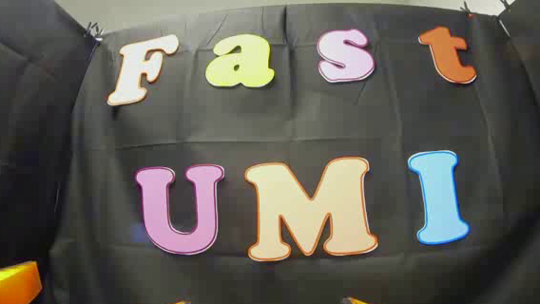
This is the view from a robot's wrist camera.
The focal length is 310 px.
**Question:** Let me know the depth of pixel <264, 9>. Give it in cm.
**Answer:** It's about 112.3 cm away.

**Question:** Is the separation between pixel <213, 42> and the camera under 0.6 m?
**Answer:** no

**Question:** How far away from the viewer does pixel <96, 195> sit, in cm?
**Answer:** Close to 89.6 cm.

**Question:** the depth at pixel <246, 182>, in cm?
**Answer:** It's roughly 88.9 cm from the lens.

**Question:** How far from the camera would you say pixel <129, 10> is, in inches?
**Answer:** Close to 82.7 in.

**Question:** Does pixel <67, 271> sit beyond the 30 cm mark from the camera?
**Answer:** yes

